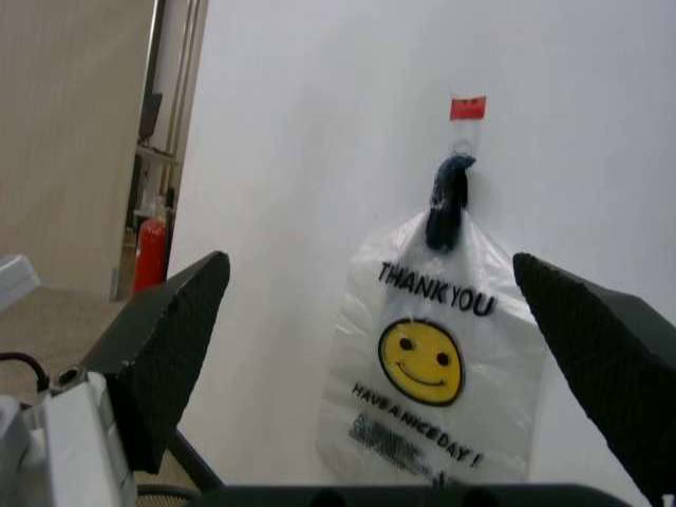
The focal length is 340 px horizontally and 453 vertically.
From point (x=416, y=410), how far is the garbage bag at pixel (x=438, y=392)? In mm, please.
Best guess: 39 millimeters.

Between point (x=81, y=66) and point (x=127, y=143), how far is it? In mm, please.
Around 323 millimeters, point to point.

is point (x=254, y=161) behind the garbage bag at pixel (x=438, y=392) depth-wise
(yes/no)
Yes

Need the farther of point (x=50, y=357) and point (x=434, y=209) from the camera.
The farther one is point (x=50, y=357).

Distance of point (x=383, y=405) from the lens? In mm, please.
Maybe 516 millimeters.

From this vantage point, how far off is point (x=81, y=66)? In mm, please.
Maybe 1677 millimeters.

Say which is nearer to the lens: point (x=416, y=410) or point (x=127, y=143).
Going with point (x=416, y=410).

